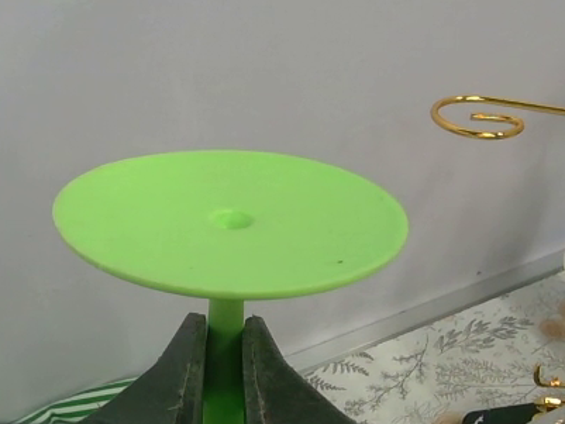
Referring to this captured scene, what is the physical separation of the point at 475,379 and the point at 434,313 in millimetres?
92

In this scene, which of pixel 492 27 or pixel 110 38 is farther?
pixel 492 27

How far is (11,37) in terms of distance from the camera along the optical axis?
11.23 inches

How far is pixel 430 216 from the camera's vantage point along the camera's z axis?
1.763 feet

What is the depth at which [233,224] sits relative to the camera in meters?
0.119

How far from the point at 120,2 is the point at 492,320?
1.560ft

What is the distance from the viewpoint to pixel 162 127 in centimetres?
35.5

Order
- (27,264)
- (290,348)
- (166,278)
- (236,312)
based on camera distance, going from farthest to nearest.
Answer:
(290,348) → (27,264) → (236,312) → (166,278)

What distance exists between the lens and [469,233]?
58.7cm

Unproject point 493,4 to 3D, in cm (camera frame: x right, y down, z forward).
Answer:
(15.4, -15.1, 43.1)

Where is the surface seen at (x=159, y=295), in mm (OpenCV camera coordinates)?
(-99, 67, 432)

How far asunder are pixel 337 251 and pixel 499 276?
59.4 centimetres

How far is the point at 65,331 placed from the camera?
408 mm

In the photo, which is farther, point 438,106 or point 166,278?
point 438,106

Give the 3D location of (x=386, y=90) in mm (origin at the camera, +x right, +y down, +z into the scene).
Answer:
(77, -89, 427)

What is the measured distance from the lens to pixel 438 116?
0.462m

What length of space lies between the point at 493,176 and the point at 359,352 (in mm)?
214

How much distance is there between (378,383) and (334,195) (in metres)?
0.433

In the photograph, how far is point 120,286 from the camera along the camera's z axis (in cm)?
41.0

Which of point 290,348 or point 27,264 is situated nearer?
point 27,264

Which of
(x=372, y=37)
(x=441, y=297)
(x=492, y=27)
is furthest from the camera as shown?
(x=441, y=297)

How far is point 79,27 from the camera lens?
299 mm

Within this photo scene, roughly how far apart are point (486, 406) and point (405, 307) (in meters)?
0.138
